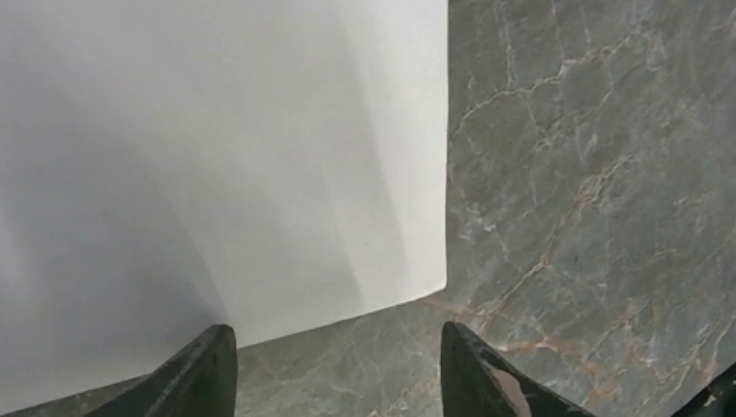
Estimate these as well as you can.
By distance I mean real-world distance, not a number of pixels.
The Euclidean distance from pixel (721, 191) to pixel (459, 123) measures 5.5 inches.
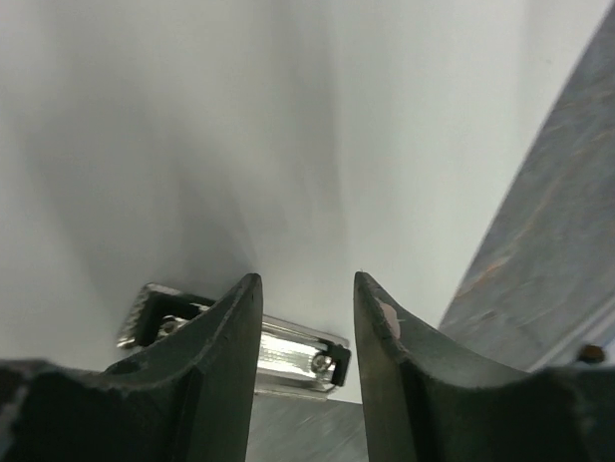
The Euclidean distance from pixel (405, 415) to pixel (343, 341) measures 4.8 inches.
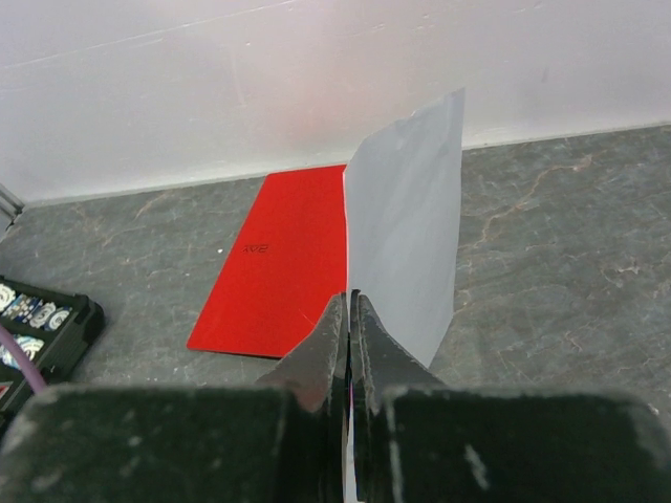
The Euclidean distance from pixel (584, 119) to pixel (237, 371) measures 21.9 inches.
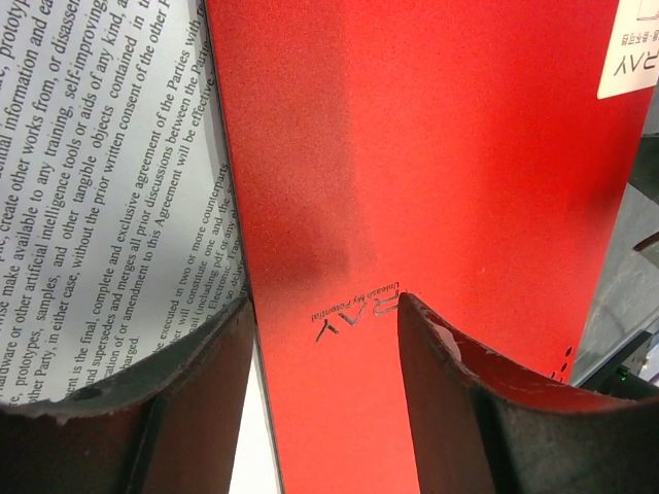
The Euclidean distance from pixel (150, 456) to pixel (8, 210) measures 2.8 inches.
